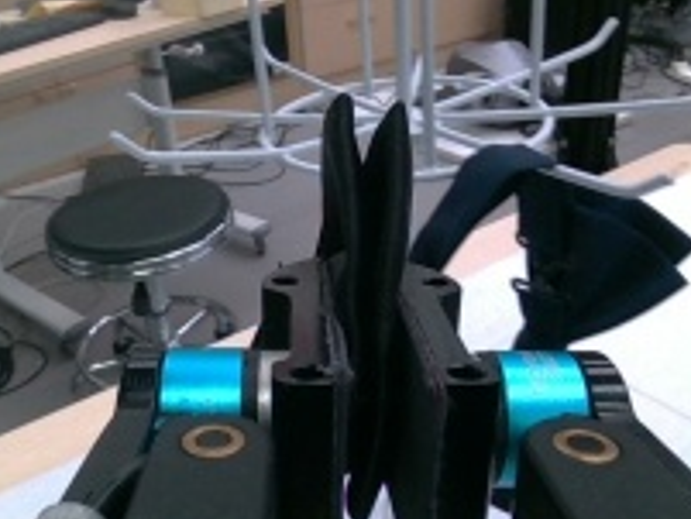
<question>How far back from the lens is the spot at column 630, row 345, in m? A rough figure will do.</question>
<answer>Depth: 0.49m.</answer>
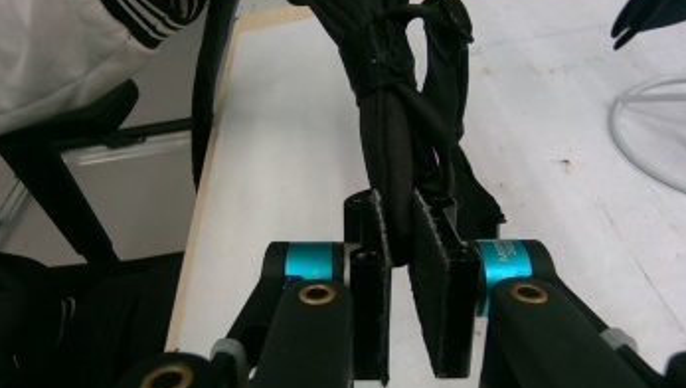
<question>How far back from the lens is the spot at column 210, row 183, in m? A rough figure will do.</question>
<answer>Depth: 0.34m.</answer>
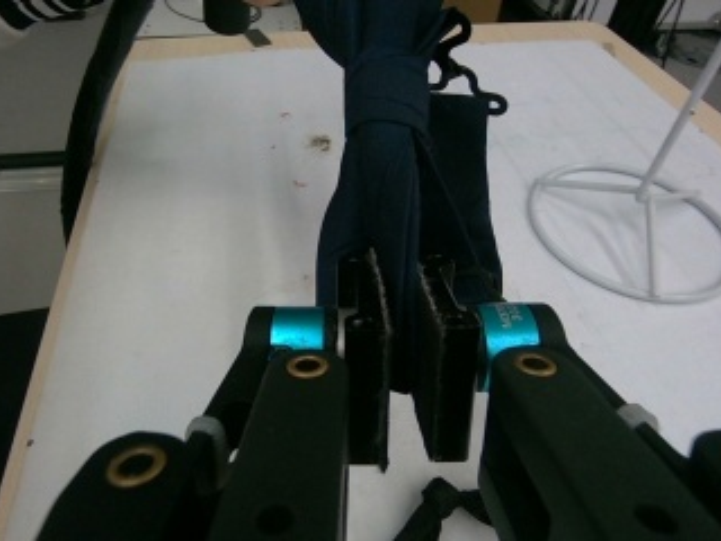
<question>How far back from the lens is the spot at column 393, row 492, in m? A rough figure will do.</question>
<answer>Depth: 0.22m.</answer>
